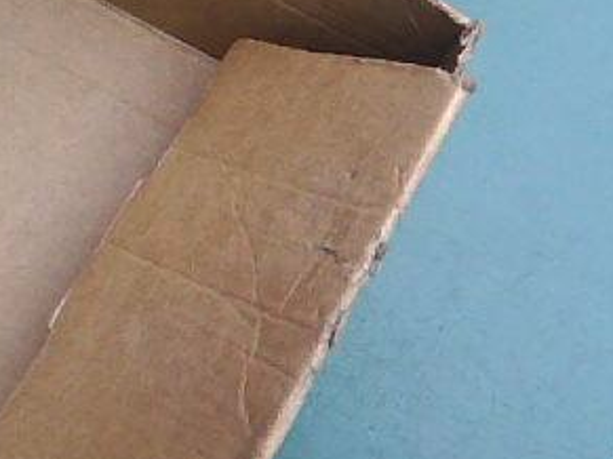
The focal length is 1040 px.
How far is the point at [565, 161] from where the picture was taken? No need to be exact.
Maybe 16 inches.
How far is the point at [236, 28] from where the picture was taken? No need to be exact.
Maybe 14 inches.
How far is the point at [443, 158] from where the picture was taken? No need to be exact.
Maybe 16 inches.
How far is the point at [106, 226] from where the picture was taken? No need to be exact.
Maybe 15 inches.
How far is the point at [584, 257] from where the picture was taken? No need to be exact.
Maybe 16 inches.
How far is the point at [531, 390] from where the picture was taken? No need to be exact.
Maybe 15 inches.
